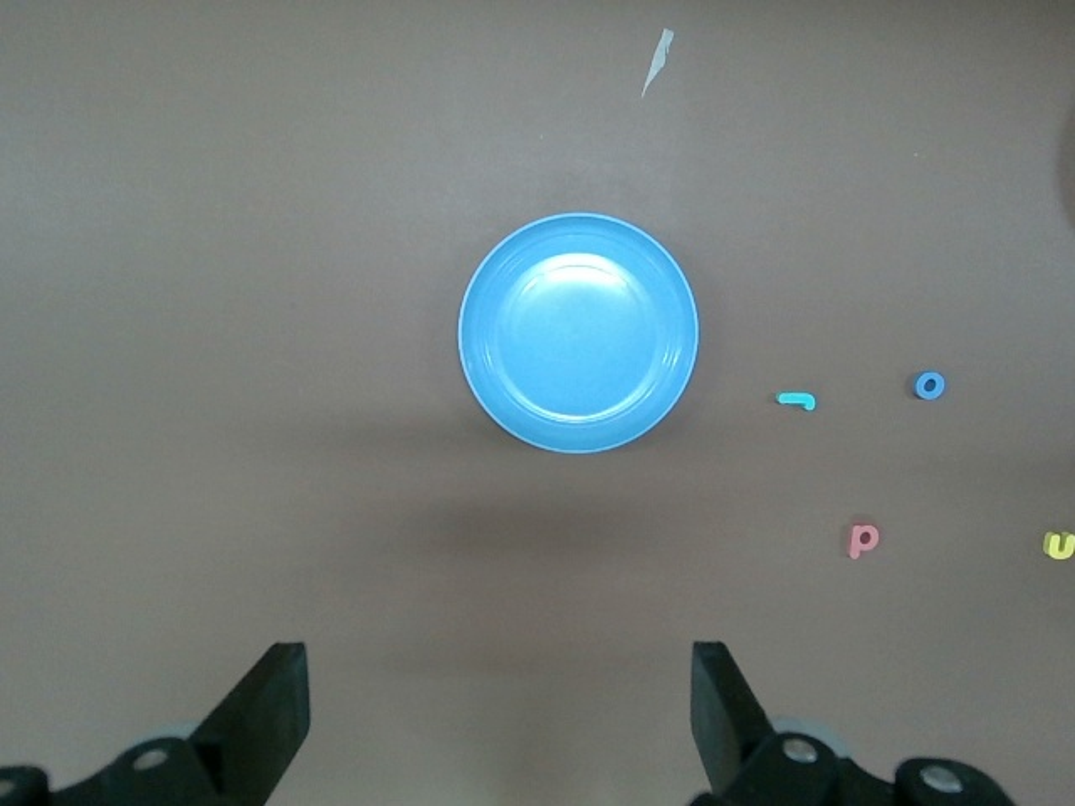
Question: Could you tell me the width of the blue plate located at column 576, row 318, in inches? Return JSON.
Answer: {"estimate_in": 7.7}

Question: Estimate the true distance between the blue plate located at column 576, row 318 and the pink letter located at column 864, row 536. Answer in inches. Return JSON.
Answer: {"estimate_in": 13.1}

